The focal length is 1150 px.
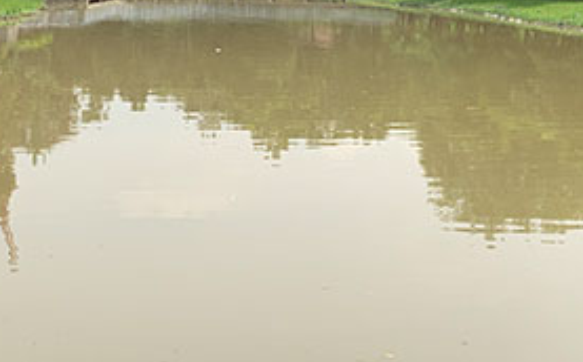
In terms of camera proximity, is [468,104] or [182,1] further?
[182,1]

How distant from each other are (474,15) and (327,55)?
15430mm

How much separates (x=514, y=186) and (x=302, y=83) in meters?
7.42

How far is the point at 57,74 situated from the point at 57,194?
8758 mm

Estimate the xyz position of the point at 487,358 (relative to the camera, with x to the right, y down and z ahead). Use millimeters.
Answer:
(838, 758, 5035)

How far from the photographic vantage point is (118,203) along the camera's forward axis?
26.7 ft

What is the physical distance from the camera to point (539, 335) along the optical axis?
5.39 metres

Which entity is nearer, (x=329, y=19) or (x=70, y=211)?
(x=70, y=211)

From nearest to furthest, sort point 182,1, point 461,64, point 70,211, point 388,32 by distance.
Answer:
point 70,211 < point 461,64 < point 388,32 < point 182,1

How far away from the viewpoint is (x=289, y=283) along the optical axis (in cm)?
615

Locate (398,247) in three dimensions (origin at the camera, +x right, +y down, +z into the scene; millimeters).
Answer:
(648, 397, 7035)

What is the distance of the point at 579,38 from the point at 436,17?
943 centimetres

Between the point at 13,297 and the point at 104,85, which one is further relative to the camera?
the point at 104,85

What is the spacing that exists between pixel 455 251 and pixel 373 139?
14.3ft

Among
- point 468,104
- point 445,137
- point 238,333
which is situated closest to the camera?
point 238,333

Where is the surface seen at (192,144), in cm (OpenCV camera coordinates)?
(-93, -35, 1072)

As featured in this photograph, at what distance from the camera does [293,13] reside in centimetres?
3520

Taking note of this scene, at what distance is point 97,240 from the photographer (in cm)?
700

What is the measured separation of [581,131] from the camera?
470 inches

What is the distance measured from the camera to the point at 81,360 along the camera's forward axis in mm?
4882

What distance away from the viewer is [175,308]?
5.63m

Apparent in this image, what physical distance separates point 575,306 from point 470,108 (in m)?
7.86

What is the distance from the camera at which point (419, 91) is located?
15.3 metres
